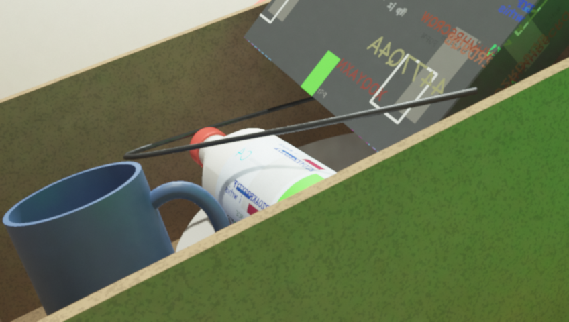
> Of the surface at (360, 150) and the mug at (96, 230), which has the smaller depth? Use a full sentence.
From the camera's viewpoint, the closer of the surface at (360, 150) and the mug at (96, 230) is the mug at (96, 230).
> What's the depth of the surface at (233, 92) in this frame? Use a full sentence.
The distance from the camera to the surface at (233, 92) comes out to 61.5 cm.
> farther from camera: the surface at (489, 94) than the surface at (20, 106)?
no
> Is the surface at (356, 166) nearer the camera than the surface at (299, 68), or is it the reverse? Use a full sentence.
Measured from the camera, the closer of the surface at (356, 166) and the surface at (299, 68) is the surface at (356, 166).
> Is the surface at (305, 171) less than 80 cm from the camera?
yes
